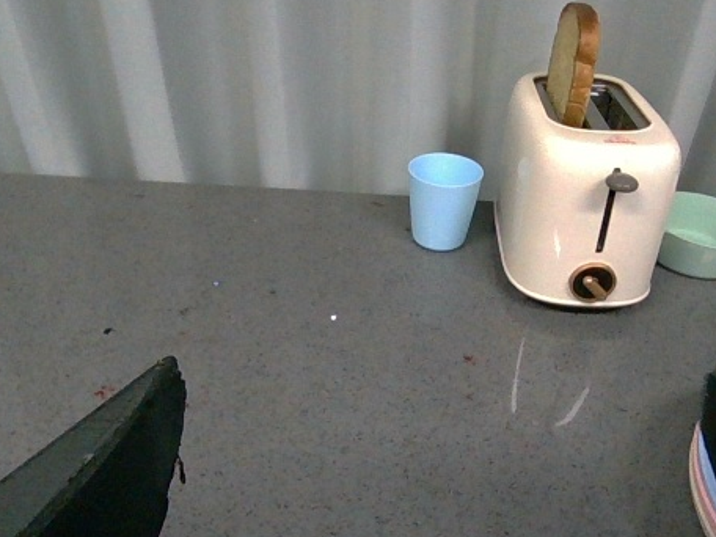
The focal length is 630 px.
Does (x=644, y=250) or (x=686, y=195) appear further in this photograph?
(x=686, y=195)

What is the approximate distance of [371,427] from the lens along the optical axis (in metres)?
0.459

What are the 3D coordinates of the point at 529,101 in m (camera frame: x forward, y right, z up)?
(0.586, 0.164, 0.159)

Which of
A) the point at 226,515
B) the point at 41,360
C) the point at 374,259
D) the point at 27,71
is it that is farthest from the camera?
the point at 27,71

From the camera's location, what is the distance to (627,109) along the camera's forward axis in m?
0.582

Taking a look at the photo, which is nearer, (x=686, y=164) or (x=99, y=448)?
(x=99, y=448)

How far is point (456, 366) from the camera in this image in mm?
517

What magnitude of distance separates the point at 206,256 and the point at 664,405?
0.447m

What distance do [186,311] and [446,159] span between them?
31.6 cm

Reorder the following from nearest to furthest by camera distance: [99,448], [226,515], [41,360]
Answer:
[99,448] → [226,515] → [41,360]

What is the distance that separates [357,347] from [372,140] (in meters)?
0.312

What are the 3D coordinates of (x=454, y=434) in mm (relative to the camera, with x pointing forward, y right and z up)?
(454, 70, -120)

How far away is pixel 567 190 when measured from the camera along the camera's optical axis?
0.513 metres

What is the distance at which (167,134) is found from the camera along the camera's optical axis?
75.4cm

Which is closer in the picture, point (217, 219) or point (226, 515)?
point (226, 515)

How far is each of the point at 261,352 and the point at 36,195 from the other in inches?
16.36

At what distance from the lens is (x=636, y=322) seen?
57.0 centimetres

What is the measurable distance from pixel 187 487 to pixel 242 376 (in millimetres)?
108

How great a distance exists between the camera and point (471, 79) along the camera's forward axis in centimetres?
72.2

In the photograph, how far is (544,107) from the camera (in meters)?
0.574

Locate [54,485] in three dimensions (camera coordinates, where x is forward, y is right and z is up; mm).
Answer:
(71, -34, -24)

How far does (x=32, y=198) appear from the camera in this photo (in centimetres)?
75.8

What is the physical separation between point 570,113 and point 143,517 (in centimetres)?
54.0
